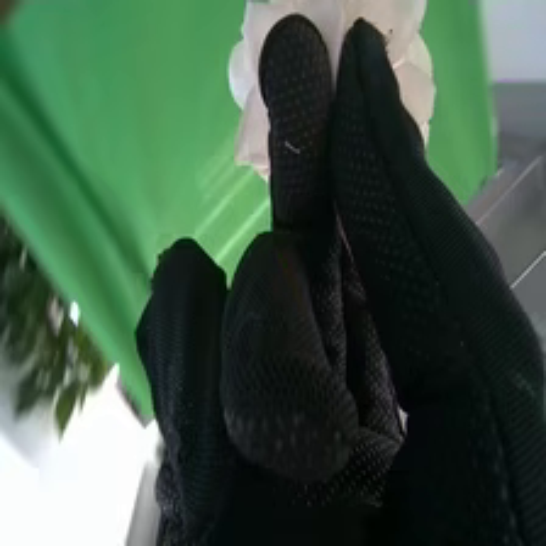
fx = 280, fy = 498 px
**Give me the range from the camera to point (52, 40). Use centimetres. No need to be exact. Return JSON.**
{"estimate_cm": 100}

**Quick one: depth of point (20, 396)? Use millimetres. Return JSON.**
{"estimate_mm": 2207}

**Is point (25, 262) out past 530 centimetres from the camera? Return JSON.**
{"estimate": false}

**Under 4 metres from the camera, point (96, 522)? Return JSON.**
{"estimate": true}

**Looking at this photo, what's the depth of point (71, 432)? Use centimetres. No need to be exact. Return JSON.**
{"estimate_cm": 243}

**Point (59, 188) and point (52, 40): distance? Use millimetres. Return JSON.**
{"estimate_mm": 323}

